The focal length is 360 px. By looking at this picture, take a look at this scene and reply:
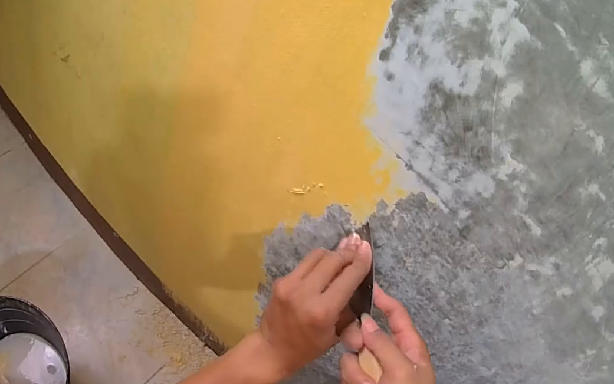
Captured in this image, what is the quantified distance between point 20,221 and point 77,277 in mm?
227

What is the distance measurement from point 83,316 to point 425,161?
30.21 inches

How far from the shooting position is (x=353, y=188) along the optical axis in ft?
1.109

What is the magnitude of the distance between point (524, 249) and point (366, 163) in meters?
0.161

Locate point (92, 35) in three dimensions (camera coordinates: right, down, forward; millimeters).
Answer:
(-316, -242, 439)

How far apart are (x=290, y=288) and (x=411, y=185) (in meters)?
0.137

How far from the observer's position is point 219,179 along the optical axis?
0.441 metres

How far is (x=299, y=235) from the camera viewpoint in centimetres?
41.0

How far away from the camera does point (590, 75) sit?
17.9cm

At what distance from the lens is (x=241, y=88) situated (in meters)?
0.349

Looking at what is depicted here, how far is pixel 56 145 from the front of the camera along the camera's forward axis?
71.8 centimetres

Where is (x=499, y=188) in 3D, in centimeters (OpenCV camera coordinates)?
(15.3, -0.4, 25.9)

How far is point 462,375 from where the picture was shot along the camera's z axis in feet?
1.231

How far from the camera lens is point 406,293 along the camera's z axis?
0.363 metres

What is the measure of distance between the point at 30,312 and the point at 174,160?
37.3 centimetres

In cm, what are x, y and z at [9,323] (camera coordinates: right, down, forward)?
(-51.8, 22.6, 44.5)

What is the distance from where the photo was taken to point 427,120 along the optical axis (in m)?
0.267

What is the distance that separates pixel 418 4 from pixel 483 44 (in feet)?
0.175
